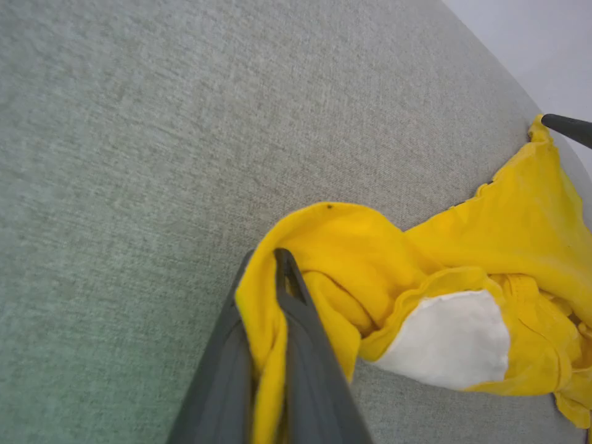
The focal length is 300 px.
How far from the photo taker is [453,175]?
19.8cm

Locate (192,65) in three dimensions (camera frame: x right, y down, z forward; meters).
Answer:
(-0.040, -0.061, 0.115)

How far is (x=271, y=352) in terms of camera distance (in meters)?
0.066

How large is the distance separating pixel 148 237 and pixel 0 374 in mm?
54

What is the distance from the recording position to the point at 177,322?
103 mm

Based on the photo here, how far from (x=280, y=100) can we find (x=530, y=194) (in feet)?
0.692

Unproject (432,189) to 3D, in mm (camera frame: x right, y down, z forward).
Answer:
(80, -19, 182)

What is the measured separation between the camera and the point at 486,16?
497mm

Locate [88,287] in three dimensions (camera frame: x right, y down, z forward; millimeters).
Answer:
(-64, 20, 90)

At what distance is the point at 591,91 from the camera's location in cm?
58.9

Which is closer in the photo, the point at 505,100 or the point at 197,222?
the point at 197,222

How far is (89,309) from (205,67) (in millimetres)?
97

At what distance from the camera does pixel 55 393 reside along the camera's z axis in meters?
0.084

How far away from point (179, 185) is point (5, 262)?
0.179 ft

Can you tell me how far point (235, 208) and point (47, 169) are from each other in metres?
0.061

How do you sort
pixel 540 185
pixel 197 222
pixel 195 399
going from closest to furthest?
pixel 195 399 < pixel 197 222 < pixel 540 185

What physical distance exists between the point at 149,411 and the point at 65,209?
0.231ft

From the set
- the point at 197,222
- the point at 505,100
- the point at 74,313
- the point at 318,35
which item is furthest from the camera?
the point at 505,100

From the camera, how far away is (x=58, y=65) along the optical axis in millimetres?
91

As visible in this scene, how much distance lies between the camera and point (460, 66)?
0.250 metres

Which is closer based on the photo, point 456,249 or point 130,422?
point 130,422

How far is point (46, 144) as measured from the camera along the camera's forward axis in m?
0.087

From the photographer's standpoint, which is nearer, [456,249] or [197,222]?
[197,222]
